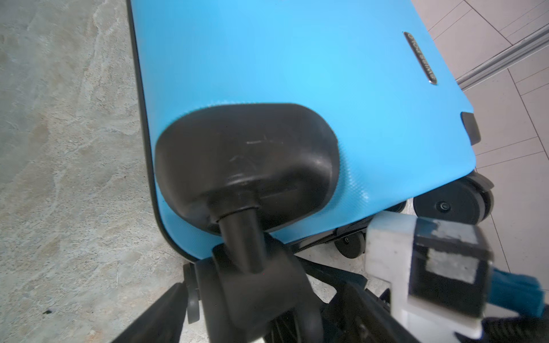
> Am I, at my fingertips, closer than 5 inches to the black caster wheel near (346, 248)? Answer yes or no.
No
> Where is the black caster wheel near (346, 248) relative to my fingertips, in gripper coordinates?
Right 5.5 inches / down 6.0 inches / forward 7.2 inches
